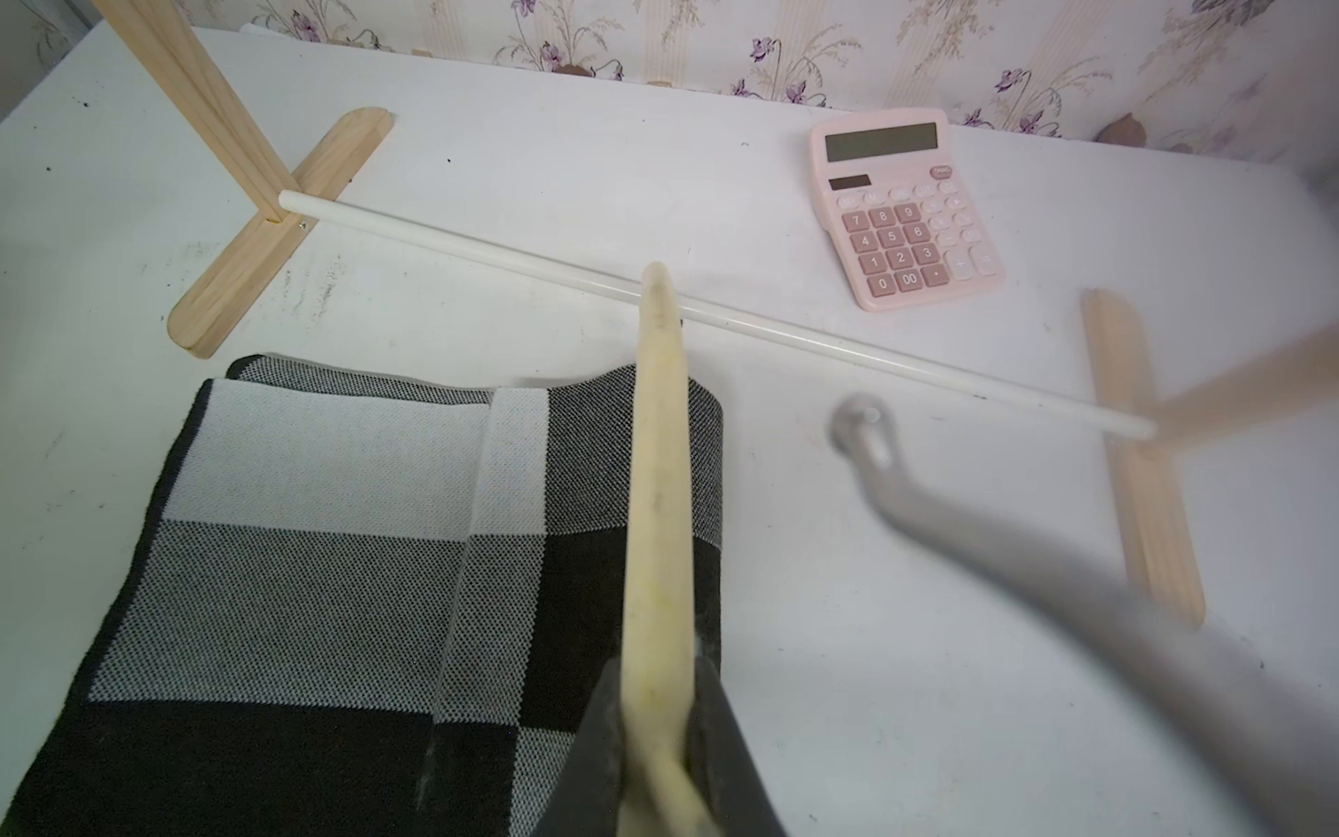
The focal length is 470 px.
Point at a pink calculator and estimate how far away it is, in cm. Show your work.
Position in the image: (899, 216)
Opposite edges: (861, 113), (933, 302)
Apparent size = sqrt((933 - 861)^2 + (302 - 113)^2) = 202 px
Physical size: about 15.2 cm
Distance = focal length * physical size / apparent size = 470 * 15.2 / 202 = 35.4 cm
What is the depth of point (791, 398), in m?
0.305
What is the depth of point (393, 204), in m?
0.356
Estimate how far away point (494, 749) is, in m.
0.213
